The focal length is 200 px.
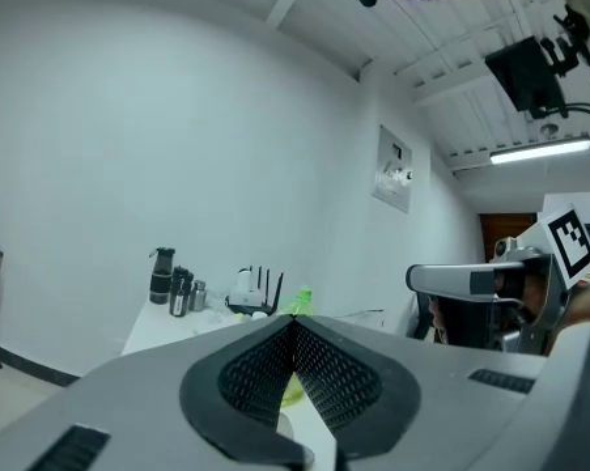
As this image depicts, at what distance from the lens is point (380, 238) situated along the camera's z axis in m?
1.33

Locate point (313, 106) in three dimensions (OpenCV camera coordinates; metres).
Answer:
(0.137, -0.941, 1.270)

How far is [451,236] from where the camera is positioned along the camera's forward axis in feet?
8.62

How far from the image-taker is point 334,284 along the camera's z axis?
1.31 m

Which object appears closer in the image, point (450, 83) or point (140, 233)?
point (140, 233)

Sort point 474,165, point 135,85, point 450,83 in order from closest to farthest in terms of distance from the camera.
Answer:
point 135,85
point 450,83
point 474,165

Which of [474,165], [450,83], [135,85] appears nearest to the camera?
[135,85]

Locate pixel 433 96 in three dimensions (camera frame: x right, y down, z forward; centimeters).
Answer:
(138.3, -135.0, 144.2)

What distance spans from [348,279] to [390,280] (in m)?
0.42

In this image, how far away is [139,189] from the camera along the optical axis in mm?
814

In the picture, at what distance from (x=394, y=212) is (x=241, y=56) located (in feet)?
5.11

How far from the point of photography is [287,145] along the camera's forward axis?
46.72 inches

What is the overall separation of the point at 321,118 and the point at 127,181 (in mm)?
1303

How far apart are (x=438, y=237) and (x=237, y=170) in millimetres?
2673

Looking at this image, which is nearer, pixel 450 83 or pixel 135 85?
pixel 135 85

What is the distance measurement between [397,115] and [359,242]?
3.975ft

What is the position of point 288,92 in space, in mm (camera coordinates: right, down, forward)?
(-43, -990, 1167)

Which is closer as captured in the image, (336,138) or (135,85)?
(135,85)

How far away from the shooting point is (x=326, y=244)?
136.8 centimetres

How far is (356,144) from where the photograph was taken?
1395mm

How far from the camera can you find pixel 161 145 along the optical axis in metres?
0.84

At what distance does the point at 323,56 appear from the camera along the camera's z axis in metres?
1.32

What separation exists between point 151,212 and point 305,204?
0.90m
